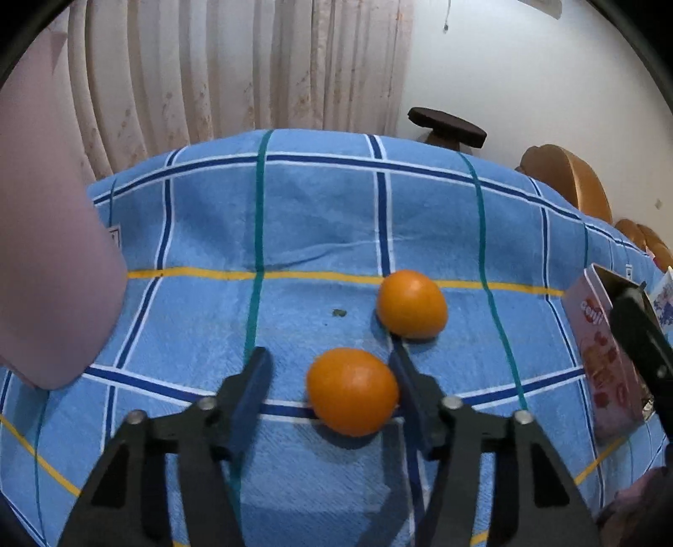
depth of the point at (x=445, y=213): 15.9 cm
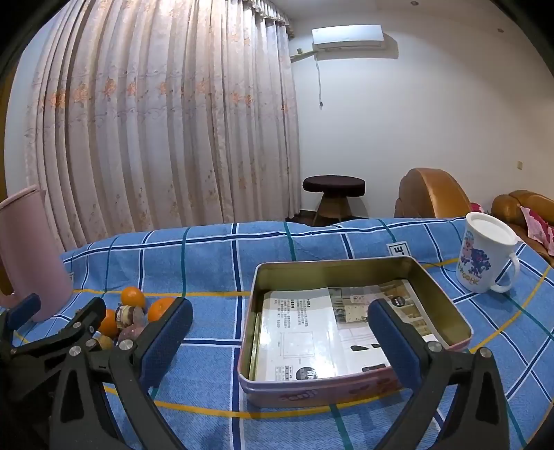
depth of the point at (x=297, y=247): 28.3 cm
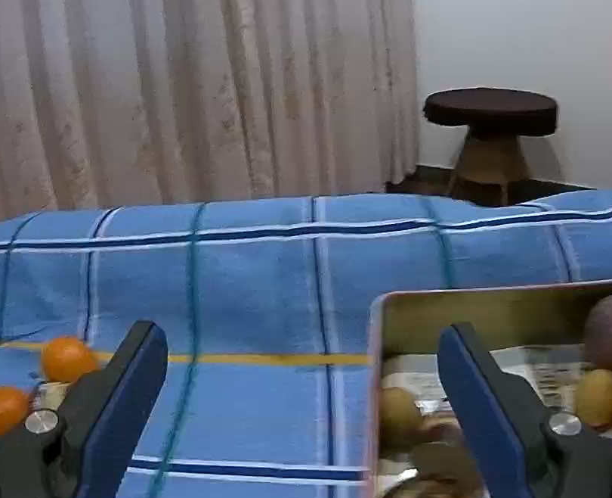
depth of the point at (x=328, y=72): 177.6 cm
